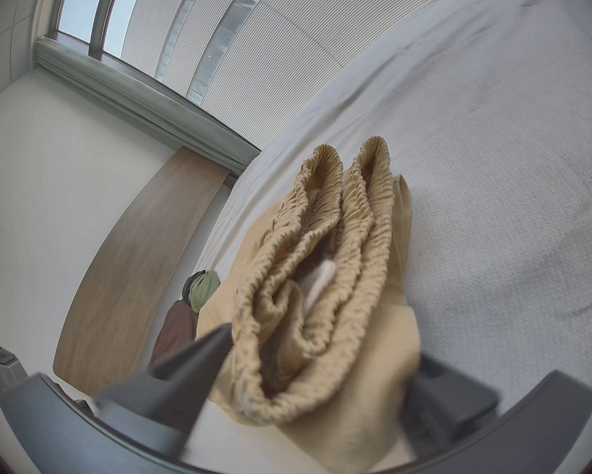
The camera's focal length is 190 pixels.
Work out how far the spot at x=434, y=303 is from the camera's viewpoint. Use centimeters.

8.0 centimeters or so.

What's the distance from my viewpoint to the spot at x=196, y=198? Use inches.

41.0 inches.

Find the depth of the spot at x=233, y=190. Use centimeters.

About 116.0 centimeters.

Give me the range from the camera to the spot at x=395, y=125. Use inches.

The spot at x=395, y=125 sits about 6.7 inches away.

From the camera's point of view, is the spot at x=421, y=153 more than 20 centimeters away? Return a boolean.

false

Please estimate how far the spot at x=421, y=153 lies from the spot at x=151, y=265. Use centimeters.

About 106.0 centimeters.

